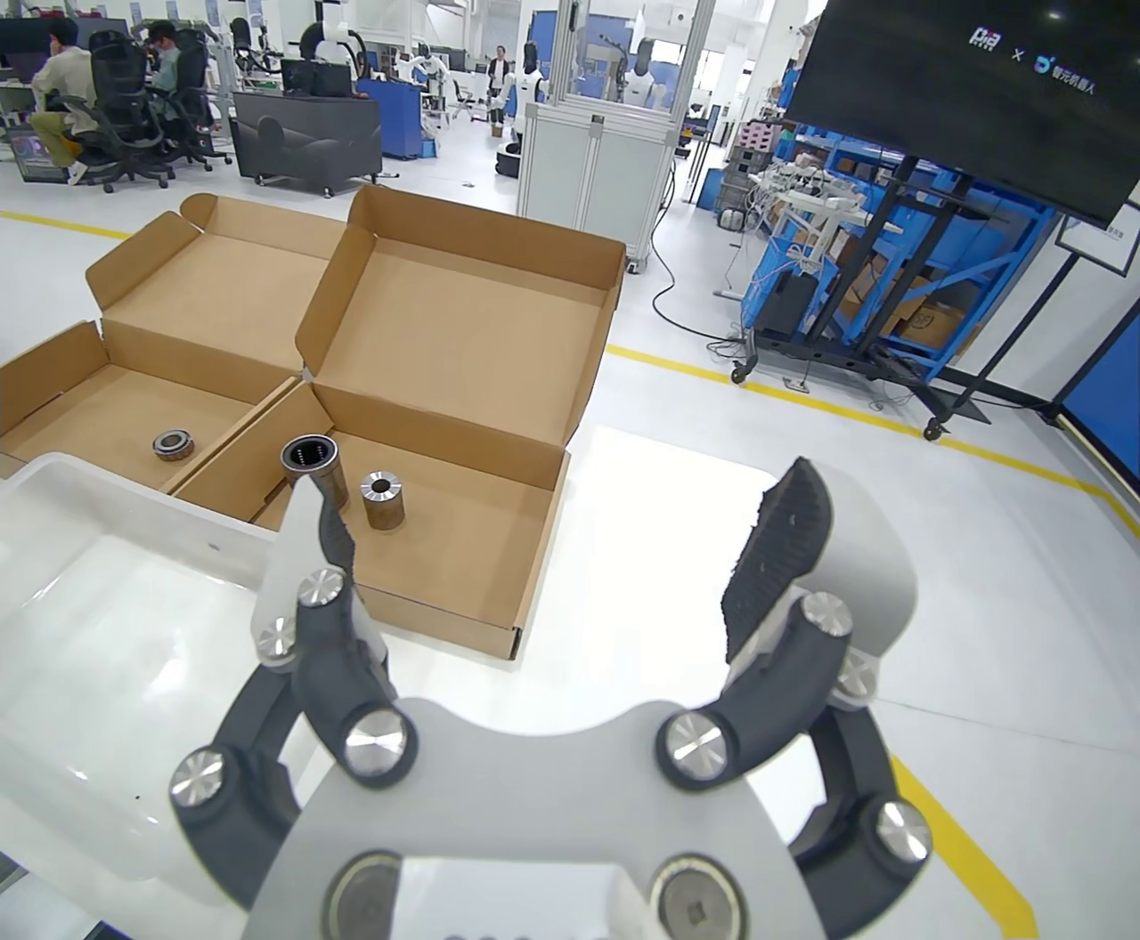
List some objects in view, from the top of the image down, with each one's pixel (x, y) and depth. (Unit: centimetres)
- black office chair: [248, 60], 300.1 cm
- black office chair: [465, 101], 541.5 cm
- blue cabinet: [398, 102], 366.0 cm
- black office chair: [187, 122], 286.2 cm
- black office chair: [128, 136], 253.1 cm
- blue metal shelf: [986, 253], 179.6 cm
- brown cardboard carton: [213, 295], 54.8 cm
- open cardboard box: [203, 307], 53.4 cm
- brown cardboard carton: [934, 324], 205.3 cm
- open cardboard box: [454, 351], 48.7 cm
- metal bearing ring: [173, 444], 46.1 cm
- metal cylinder: [316, 456], 42.2 cm
- metal cylinder: [381, 492], 42.2 cm

